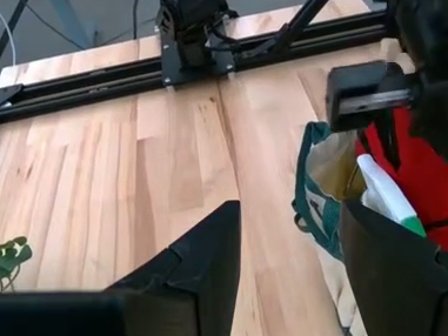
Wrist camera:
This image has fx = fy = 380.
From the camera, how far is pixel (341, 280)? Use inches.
13.1 in.
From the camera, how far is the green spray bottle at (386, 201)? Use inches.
10.9 in.
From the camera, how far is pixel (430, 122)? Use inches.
8.8 in.
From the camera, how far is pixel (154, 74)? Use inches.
27.2 in.
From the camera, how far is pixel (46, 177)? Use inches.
23.3 in.
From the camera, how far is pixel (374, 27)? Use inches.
26.4 in.
